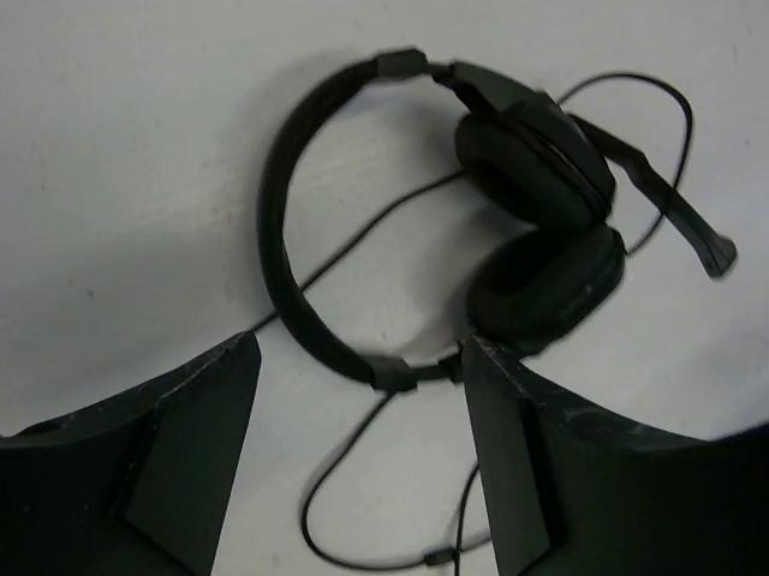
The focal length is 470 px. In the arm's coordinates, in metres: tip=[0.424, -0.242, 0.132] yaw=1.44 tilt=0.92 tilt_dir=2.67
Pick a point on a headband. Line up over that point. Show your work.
Headband: pixel (273, 240)
Going straight down, the gripper lands at: (290, 320)
Error right in the picture ≈ -0.008 m
Error up in the picture ≈ 0.040 m
Picture right, in the arm's axes = (cos(yaw), sin(yaw)) = (cos(1.44), sin(1.44)) = (0.130, 0.991)
Picture up, in the arm's axes = (-sin(yaw), cos(yaw)) = (-0.991, 0.130)
Move = error right * picture right + error up * picture up = -0.008 * (0.130, 0.991) + 0.040 * (-0.991, 0.130) = (-0.041, -0.003) m
New position = tip + move = (0.424, -0.242) + (-0.041, -0.003) = (0.383, -0.245) m
Length of the move = sqrt((-0.041)^2 + (-0.003)^2) = 0.041 m
Already lined up (within 0.02 m)? 0.041 >= 0.02, so no
